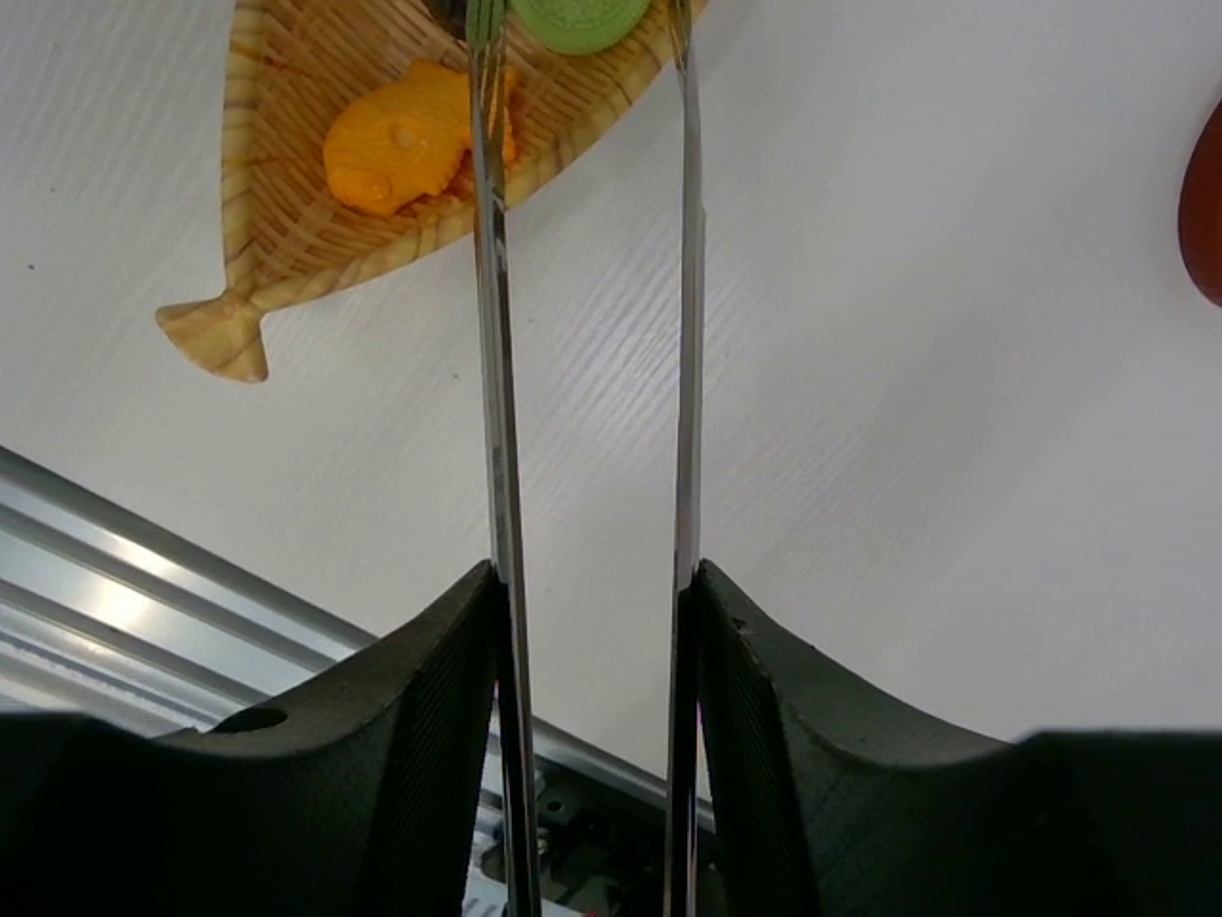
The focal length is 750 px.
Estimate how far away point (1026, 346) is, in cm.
30.4
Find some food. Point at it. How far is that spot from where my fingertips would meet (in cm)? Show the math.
Where the fingertips would meet: pixel (592, 566), depth ≈ 14.9 cm
Food: pixel (396, 148), depth ≈ 21.1 cm
Ahead = object depth − fingertip depth = 21.1 − 14.9 = 6.2 cm
Right of the fingertips ≈ -5.7 cm
Down from the fingertips ≈ -11.0 cm
Total distance = √(ahead² + right² + down²) = √(6.2² + (-5.7)² + (-11.0)²) = 13.9 cm
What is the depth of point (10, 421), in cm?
25.7
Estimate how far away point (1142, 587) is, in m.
0.370
